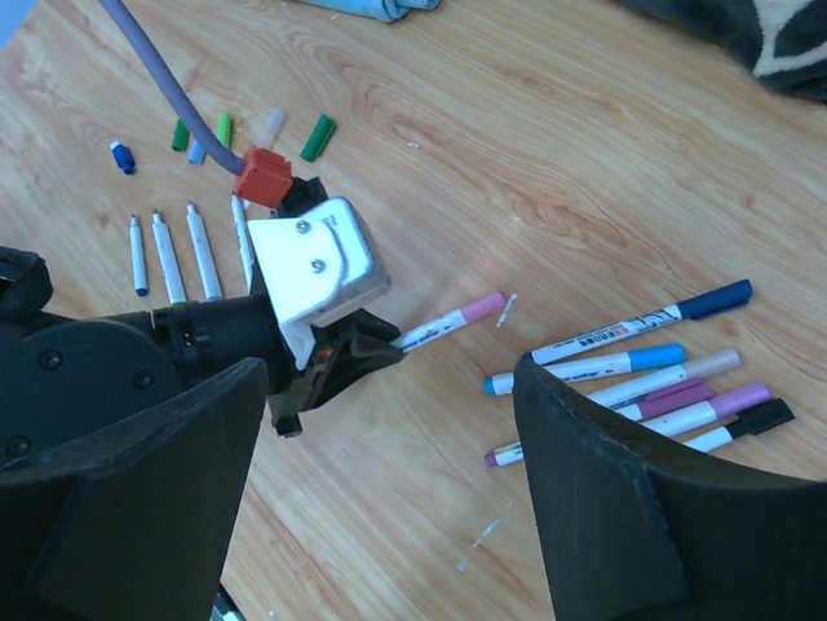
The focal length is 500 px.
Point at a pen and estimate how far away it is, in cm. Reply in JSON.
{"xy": [737, 294], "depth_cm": 29.5}
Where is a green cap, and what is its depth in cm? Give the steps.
Position in the image: (326, 126)
Edges: (307, 159), (331, 117)
Apparent size = √((331 - 307)² + (159 - 117)²) = 48 px
Real size ≈ 4.0 cm
Distance = focal length · real size / apparent size = 500 · 4.0 / 48 = 41.7 cm
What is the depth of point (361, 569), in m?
0.345
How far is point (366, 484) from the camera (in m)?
0.356
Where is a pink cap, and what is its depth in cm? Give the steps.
Position in the image: (492, 303)
Edges: (463, 316), (504, 298)
Apparent size = √((504 - 463)² + (316 - 298)²) = 45 px
Real size ≈ 3.1 cm
Distance = focal length · real size / apparent size = 500 · 3.1 / 45 = 34.4 cm
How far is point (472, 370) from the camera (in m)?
0.349
